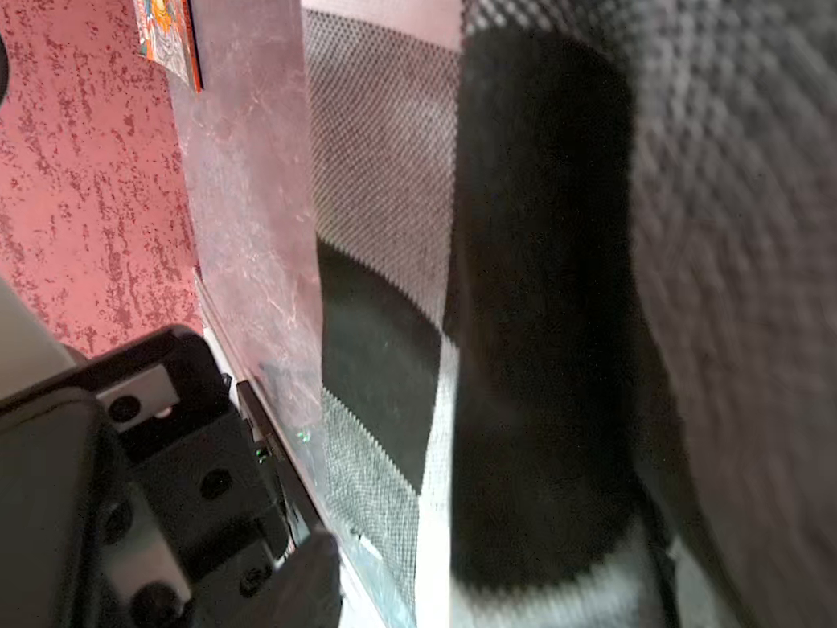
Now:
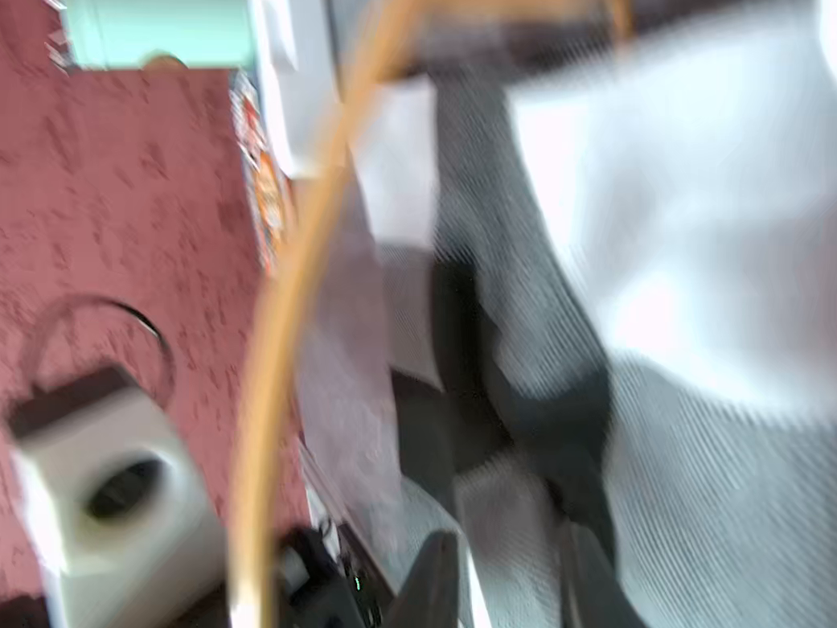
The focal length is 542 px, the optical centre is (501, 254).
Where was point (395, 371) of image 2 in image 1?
[321, 234]
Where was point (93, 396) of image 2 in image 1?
moved
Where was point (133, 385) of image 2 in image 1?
moved
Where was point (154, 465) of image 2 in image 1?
moved
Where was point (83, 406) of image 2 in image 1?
moved
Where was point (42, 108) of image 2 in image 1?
out of view
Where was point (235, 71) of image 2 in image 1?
out of view
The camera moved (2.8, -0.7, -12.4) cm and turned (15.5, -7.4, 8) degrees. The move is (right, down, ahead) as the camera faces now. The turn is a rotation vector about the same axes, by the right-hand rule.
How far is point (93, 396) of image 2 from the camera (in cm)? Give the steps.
Same point in image 1: it moved, so can't triangulate
Estimated depth ~ 15.6 cm
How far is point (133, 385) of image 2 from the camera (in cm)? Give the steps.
Same point in image 1: it moved, so can't triangulate
Estimated depth ~ 16.0 cm
